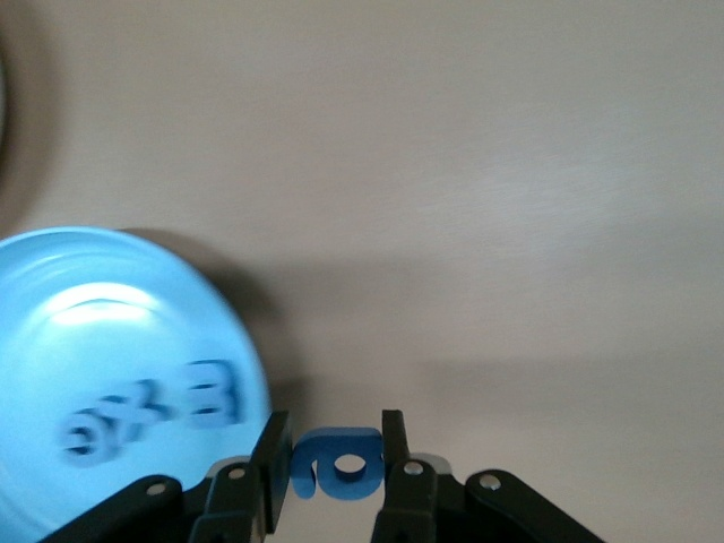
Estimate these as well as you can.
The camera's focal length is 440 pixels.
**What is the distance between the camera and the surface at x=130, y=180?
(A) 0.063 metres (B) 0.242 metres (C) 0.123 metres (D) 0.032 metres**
(B)

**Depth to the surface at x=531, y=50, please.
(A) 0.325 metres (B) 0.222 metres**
(B)

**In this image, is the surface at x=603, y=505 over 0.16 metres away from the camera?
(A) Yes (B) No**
(A)

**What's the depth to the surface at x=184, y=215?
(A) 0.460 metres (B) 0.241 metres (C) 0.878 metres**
(B)

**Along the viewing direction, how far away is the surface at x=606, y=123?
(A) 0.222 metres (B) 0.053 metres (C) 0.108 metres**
(A)

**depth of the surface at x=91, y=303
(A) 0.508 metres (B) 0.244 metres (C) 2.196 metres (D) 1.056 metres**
(B)

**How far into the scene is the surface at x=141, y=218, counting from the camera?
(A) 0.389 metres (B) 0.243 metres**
(B)

